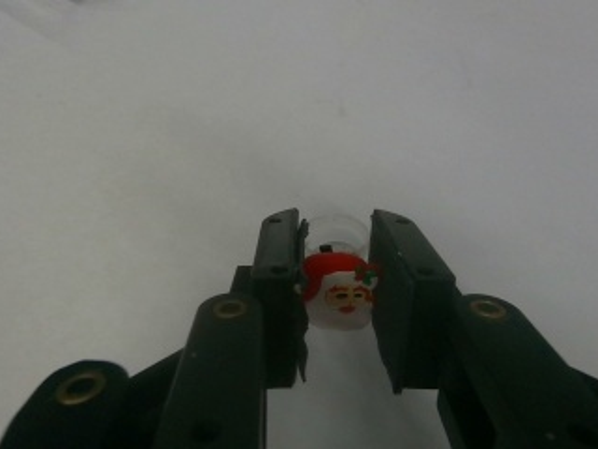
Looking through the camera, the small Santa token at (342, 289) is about 8.7 cm away.
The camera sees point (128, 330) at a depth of 13.1 cm.
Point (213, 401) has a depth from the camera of 5.1 cm.
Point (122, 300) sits 13.6 cm from the camera.
